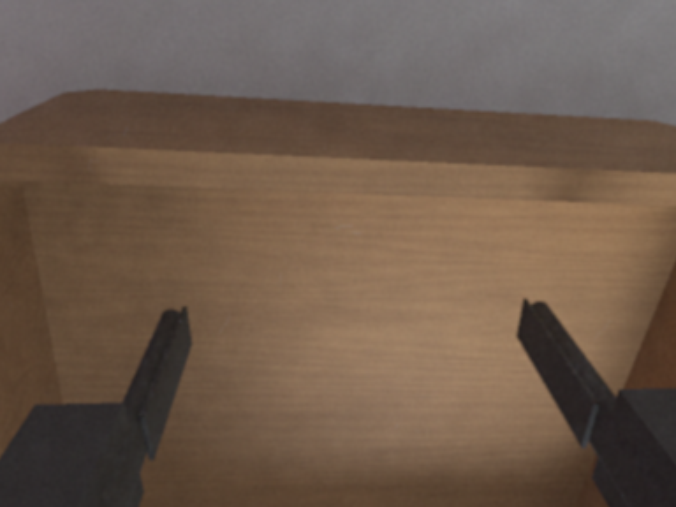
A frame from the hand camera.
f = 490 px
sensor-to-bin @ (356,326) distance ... 17 centimetres.
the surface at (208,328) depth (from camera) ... 17 centimetres.
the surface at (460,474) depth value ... 22 centimetres.
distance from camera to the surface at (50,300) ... 16 centimetres.
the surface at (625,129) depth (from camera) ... 14 centimetres.
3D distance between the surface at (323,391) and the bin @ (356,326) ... 3 centimetres.
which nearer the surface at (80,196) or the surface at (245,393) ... The surface at (80,196).
